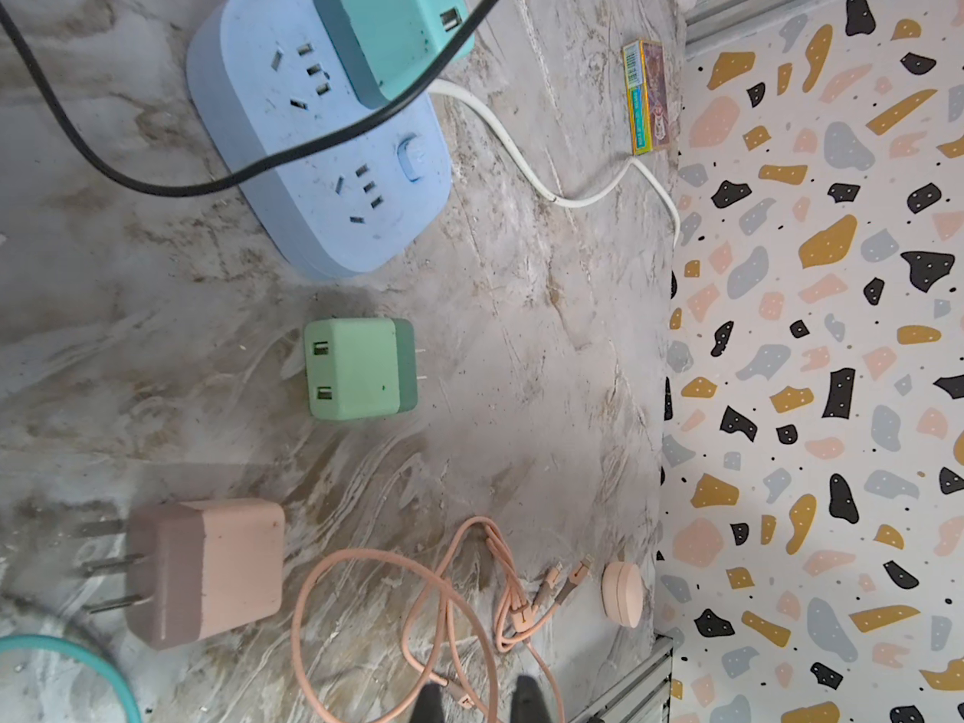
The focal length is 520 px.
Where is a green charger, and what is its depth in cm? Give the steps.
Location: (356, 352)
Opposite edges: (306, 372), (415, 363)
Apparent span = √((415 − 306)² + (372 − 363)²) = 109 px
Actual span ≈ 4.8 cm
Distance from the camera = focal length × actual span ÷ apparent span = 520 × 4.8 ÷ 109 = 22.9 cm
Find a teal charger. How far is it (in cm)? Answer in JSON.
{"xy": [392, 7], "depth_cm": 17.6}
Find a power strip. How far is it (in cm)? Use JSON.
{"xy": [346, 205], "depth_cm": 20.5}
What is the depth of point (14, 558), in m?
0.15
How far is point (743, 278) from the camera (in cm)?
62.9
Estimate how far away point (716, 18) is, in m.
0.64
